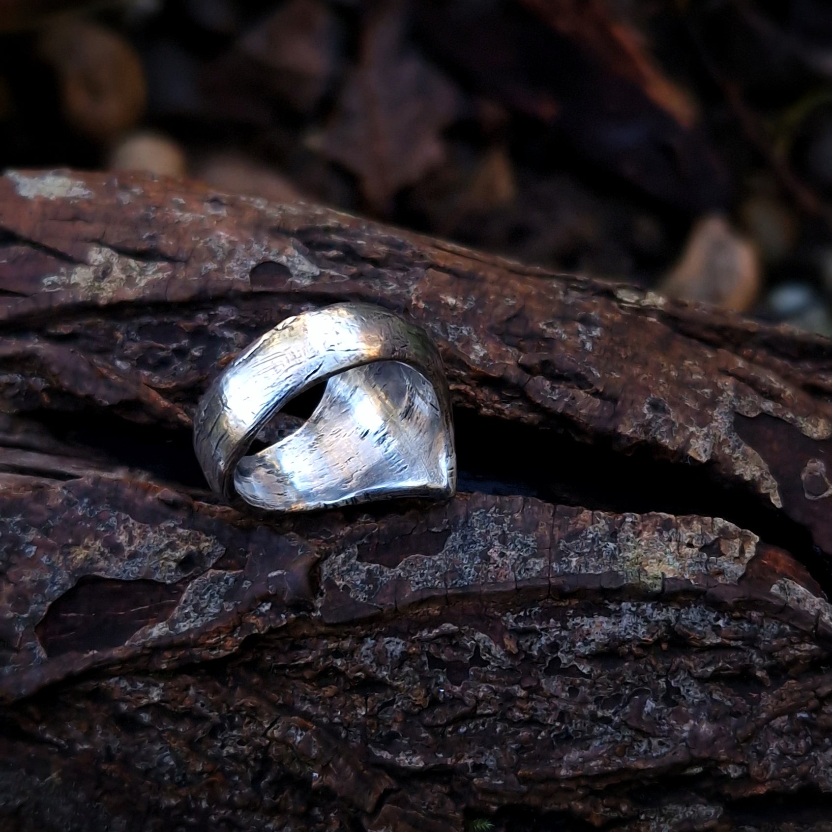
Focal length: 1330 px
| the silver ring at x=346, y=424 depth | 0.132 metres |
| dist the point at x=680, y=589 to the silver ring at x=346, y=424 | 0.036 metres |
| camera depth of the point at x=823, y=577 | 0.127 metres |
